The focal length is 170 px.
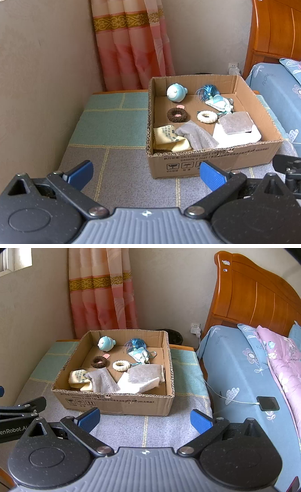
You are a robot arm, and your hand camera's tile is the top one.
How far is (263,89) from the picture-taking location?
2.713 feet

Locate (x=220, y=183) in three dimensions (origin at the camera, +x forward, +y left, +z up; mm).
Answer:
(99, -46, -40)

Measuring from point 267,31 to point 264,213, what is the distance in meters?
1.174

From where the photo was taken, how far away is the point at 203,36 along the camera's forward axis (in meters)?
0.993

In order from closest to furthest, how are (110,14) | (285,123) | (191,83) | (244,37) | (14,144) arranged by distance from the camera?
(14,144) → (191,83) → (110,14) → (285,123) → (244,37)

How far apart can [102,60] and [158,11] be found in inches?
13.88

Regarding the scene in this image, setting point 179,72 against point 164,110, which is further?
point 179,72

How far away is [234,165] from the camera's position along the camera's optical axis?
275 mm

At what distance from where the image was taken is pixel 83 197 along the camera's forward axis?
0.068 metres

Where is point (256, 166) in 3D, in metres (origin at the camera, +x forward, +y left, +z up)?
(0.291, -0.224, -0.093)

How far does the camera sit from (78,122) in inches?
16.92

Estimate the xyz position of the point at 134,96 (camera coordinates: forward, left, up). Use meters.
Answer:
(0.490, 0.048, 0.075)

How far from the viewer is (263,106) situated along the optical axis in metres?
0.305

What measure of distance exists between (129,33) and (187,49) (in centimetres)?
57.4

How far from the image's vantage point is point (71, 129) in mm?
426

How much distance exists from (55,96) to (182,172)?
1.103 ft

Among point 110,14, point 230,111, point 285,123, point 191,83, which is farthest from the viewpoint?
point 285,123

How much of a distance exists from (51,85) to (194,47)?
0.994 meters

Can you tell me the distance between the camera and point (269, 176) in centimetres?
7.9

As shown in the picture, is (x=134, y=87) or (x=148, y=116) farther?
(x=134, y=87)

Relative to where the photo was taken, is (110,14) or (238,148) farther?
(110,14)

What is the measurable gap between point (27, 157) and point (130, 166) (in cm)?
20.6

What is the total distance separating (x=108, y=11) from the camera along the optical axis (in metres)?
0.556
